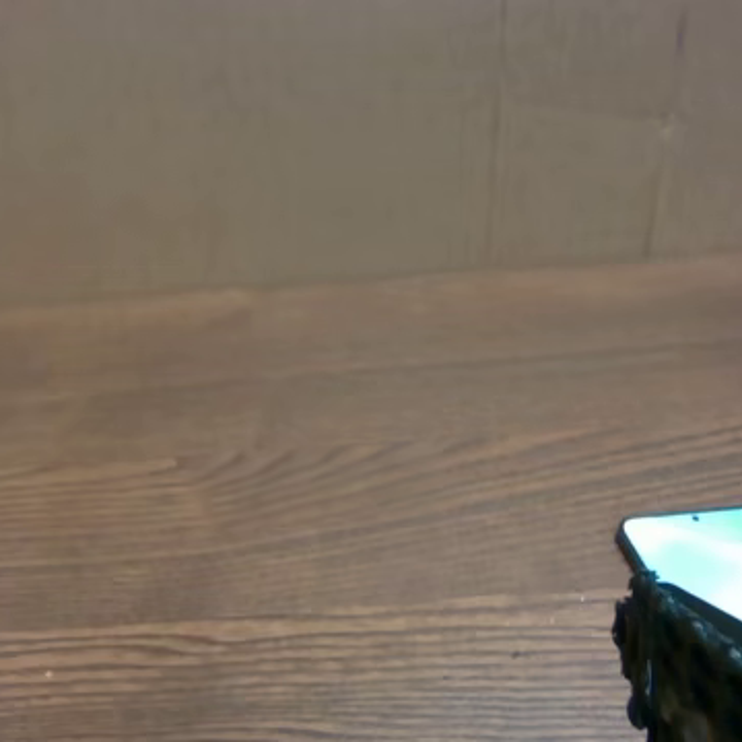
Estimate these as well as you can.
the phone distance from lens: 29.7 centimetres.
the phone side relative to gripper (left/right): Right.
